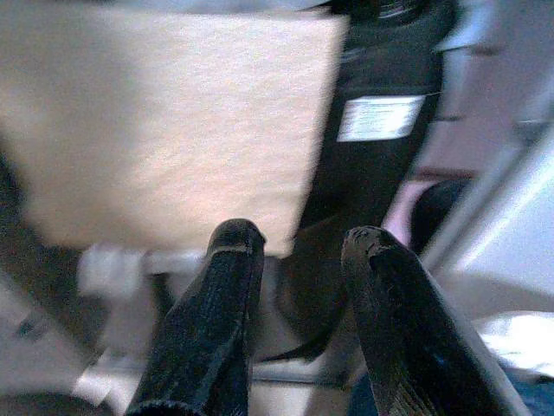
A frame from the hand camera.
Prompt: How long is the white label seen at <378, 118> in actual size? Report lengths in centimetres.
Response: approximately 7.0 cm

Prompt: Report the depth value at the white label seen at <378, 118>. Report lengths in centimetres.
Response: approximately 31.0 cm

